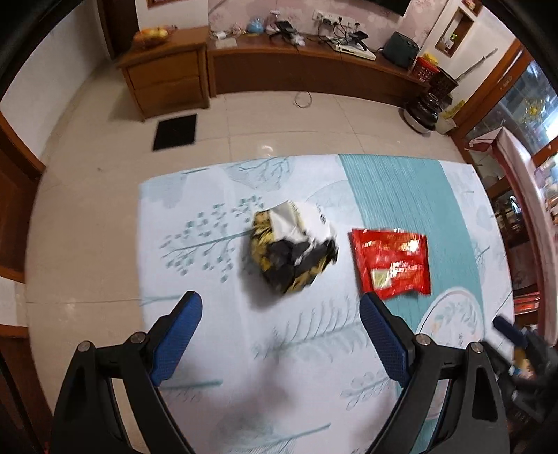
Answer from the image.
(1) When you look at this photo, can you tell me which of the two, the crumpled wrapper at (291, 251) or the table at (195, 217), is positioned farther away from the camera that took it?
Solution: the table
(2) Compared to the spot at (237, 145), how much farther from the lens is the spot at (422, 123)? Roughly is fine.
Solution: 21 centimeters
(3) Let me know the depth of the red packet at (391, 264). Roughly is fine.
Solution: 21 centimeters
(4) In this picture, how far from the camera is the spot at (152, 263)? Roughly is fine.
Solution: 19 centimeters
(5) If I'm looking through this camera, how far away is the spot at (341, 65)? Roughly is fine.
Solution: 102 centimeters
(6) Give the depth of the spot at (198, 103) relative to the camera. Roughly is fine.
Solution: 106 centimeters
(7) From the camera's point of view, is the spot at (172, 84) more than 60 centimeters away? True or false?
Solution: true
